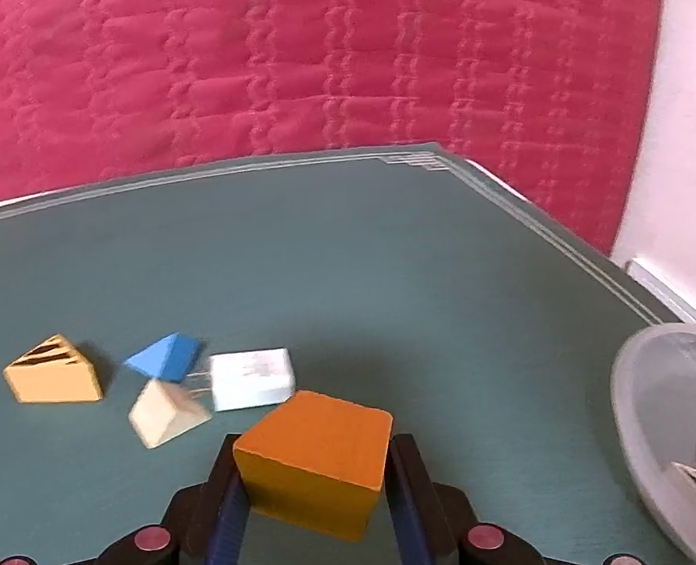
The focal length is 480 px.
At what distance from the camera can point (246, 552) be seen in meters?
0.191

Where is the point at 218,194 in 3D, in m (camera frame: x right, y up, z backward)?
(-0.139, 0.096, -0.500)

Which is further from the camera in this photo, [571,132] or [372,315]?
[571,132]

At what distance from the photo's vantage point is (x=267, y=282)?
1.214 ft

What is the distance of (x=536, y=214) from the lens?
1.720 feet

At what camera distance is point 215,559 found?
0.071 metres

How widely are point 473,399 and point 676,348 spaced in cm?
18.3

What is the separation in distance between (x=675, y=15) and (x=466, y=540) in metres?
1.085

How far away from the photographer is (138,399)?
26.1 centimetres

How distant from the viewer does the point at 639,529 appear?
0.204 metres

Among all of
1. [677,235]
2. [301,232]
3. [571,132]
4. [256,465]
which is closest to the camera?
[256,465]

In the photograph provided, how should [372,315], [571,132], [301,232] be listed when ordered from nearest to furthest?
[372,315]
[301,232]
[571,132]

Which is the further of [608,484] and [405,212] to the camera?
[405,212]

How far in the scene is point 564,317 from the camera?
0.363m

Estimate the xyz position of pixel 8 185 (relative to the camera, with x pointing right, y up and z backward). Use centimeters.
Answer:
(-42.6, 13.3, -48.9)

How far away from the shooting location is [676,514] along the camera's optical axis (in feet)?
0.574

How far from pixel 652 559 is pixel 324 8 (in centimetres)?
63.9

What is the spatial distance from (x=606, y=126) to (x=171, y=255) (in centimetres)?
81.1

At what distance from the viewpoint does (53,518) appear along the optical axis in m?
0.186

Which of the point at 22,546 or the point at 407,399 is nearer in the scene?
the point at 22,546

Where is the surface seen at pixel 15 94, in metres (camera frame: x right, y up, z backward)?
(-0.395, 0.239, -0.446)

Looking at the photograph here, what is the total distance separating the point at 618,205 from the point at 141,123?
924mm

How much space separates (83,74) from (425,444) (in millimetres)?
543
